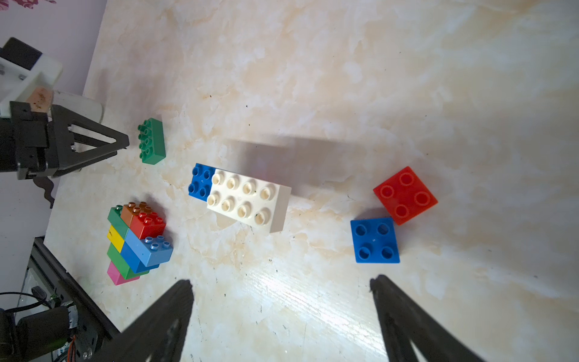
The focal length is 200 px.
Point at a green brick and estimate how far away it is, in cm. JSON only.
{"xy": [151, 146], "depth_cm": 32.8}
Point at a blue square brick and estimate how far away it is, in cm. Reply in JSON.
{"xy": [372, 231], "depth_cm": 16.5}
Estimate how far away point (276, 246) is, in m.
0.22
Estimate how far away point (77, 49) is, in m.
0.56
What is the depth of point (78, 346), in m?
0.35
